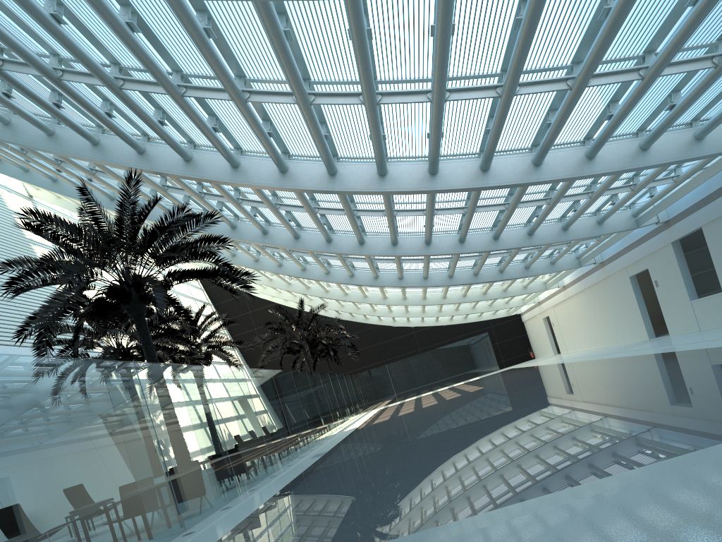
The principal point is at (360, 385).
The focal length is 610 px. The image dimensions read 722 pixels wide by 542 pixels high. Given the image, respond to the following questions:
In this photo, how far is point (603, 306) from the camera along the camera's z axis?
24.8 m

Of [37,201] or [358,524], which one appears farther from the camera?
[37,201]

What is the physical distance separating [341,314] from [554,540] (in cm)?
3928

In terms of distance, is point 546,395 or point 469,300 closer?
point 546,395

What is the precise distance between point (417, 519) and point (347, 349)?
34059mm

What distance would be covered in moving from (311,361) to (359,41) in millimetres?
34677

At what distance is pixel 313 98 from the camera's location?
8.76 meters

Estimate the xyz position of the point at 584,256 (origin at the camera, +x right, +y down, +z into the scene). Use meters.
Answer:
(8.38, -4.84, 23.08)

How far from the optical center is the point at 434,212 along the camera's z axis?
48.1 feet

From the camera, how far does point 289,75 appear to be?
7.87m

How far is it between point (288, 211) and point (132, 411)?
933 cm

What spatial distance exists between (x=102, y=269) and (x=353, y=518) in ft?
27.1

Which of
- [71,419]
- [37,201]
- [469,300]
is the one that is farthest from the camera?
[469,300]

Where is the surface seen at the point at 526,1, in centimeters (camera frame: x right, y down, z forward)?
(186, -432, 692)

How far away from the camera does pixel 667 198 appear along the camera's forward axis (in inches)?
588

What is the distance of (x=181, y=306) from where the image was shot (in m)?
14.5

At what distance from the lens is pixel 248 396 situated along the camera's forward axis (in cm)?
1460

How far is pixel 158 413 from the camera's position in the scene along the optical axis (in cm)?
949

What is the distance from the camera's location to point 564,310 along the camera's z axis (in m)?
30.7

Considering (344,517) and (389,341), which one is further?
(389,341)

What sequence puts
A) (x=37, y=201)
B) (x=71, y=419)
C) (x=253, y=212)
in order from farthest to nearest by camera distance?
(x=37, y=201) > (x=253, y=212) > (x=71, y=419)

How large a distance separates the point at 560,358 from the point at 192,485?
22.2 m

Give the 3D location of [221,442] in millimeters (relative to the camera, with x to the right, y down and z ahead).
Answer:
(-2684, 1099, 11789)
